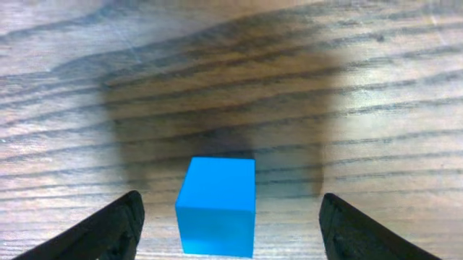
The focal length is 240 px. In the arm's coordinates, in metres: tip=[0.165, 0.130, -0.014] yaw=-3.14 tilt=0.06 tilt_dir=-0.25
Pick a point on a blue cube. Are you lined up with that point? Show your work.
Blue cube: pixel (218, 206)
Spot straight below the gripper: (231, 205)
Gap right in the picture ≈ -0.003 m
Gap up in the picture ≈ 0.017 m
Picture right, in the arm's axes = (cos(yaw), sin(yaw)) = (cos(-3.14), sin(-3.14)) = (-1.000, -0.002)
Picture up, in the arm's axes = (-sin(yaw), cos(yaw)) = (0.002, -1.000)
Move = gap right * picture right + gap up * picture up = -0.003 * (-1.000, -0.002) + 0.017 * (0.002, -1.000) = (0.003, -0.017) m
New position = tip + move = (0.165, 0.130) + (0.003, -0.017) = (0.168, 0.113) m
Length of the move = sqrt(0.003^2 + (-0.017)^2) = 0.017 m
Lined up (within 0.02 m)? 0.017 < 0.02, so yes
